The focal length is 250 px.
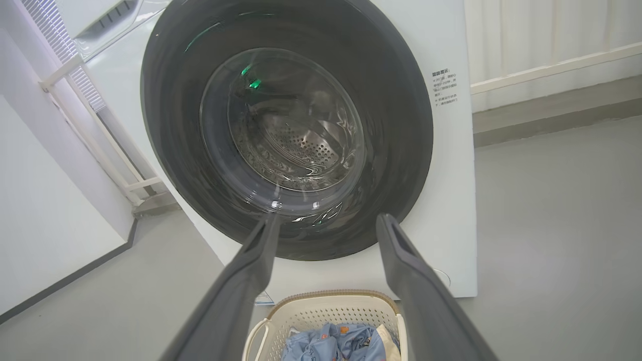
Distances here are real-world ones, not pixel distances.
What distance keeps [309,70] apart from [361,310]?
0.446 meters

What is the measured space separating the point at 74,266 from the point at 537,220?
6.638 ft

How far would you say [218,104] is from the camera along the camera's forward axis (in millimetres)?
408

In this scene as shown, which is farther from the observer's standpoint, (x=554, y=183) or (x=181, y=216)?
(x=181, y=216)

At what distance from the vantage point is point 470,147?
0.344 meters

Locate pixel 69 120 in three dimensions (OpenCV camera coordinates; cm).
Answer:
(-147.5, -35.3, 139.1)

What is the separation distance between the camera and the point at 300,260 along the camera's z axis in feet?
1.770

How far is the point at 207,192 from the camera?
471mm

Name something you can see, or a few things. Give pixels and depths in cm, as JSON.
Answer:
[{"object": "white panel", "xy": [44, 225], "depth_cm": 115.0}, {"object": "door", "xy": [400, 125], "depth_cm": 31.9}]

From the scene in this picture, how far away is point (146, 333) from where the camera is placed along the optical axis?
0.764 metres

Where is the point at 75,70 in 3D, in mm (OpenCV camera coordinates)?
(-1318, -594, 1262)

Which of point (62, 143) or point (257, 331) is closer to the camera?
point (257, 331)

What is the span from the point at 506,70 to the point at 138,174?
210.5 cm

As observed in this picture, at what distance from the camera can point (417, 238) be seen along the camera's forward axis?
44.4 cm

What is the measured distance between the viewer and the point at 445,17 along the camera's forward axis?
277 millimetres

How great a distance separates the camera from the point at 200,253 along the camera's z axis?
1048 mm

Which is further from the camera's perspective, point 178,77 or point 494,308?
point 494,308

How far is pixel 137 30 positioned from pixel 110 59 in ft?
0.259
